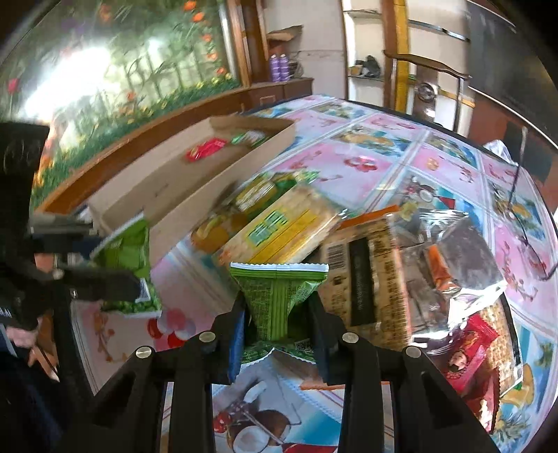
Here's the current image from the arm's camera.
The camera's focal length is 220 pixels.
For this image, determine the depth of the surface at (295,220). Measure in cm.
15.1 cm

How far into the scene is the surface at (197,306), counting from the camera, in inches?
6.0 in

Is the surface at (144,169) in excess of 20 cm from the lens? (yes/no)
Yes

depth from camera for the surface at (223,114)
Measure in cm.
114.5 cm

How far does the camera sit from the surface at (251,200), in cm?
18.9 cm

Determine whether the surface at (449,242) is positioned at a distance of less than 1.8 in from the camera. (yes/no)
No

